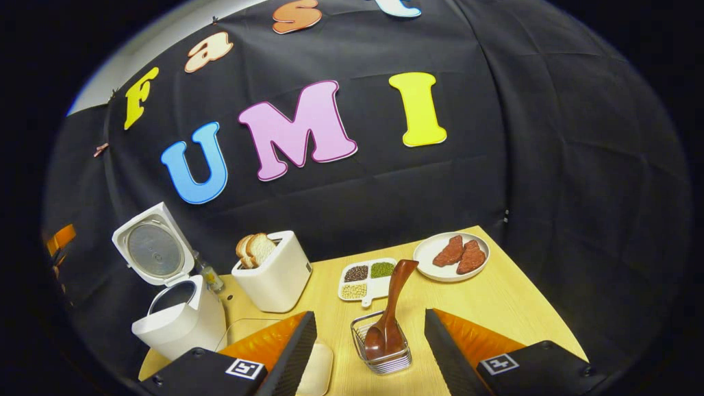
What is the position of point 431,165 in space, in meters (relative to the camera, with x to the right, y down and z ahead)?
(0.271, -0.132, 0.720)

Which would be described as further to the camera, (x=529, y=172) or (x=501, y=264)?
(x=529, y=172)

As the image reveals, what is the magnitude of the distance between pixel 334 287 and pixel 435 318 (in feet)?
1.59

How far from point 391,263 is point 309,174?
41.4cm

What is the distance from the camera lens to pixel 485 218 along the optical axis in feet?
2.58

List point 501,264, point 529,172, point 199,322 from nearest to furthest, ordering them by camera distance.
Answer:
point 199,322 → point 501,264 → point 529,172

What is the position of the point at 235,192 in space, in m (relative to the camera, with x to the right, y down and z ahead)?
(-0.433, -0.031, 0.741)

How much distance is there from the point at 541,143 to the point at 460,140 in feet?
1.03

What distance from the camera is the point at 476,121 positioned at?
66.9cm

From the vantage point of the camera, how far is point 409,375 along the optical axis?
232 mm

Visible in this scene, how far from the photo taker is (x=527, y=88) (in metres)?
0.49

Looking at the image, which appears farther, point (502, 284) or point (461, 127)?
point (461, 127)

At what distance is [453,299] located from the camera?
0.38 meters

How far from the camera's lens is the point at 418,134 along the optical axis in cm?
68.7

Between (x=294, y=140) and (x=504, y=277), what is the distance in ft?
2.43

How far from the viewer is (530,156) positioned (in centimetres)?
59.6

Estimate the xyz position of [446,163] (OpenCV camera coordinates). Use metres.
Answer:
(0.328, -0.144, 0.718)

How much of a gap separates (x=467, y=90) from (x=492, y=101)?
0.12 meters

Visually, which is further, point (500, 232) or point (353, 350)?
point (500, 232)

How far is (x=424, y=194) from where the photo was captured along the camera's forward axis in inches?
29.56

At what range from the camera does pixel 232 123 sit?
66.7 cm

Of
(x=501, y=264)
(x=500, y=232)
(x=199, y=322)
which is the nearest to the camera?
(x=199, y=322)

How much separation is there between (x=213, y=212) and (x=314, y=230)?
1.411 ft
